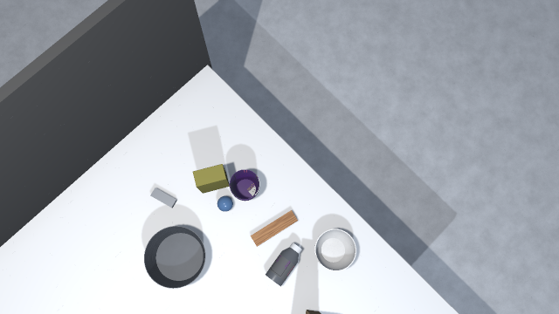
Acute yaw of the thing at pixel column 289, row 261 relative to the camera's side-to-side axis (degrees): 54
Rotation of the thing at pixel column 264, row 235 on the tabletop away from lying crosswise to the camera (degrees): 32
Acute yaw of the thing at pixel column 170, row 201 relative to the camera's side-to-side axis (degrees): 29
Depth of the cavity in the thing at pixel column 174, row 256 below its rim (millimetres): 66
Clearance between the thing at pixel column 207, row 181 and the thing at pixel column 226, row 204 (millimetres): 23
